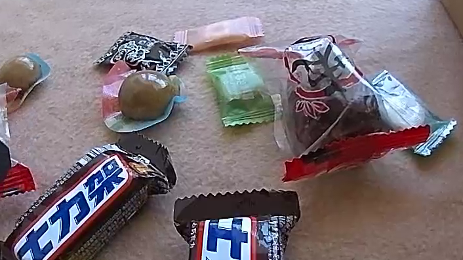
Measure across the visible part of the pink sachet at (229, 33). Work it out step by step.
Real size ≈ 4.6 cm
Edges: (179, 42), (263, 28)
Size in the image = √((263 - 179)² + (42 - 28)²) = 85 px
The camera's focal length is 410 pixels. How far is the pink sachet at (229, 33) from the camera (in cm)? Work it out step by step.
Distance from the camera = focal length × real size / size in the image = 410 × 4.6 / 85 = 22.2 cm
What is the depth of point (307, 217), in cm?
13.8
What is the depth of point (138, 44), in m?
0.201
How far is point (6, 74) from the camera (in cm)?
20.0
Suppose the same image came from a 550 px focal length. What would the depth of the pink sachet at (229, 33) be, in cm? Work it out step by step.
Distance from the camera = focal length × real size / size in the image = 550 × 4.6 / 85 = 29.8 cm
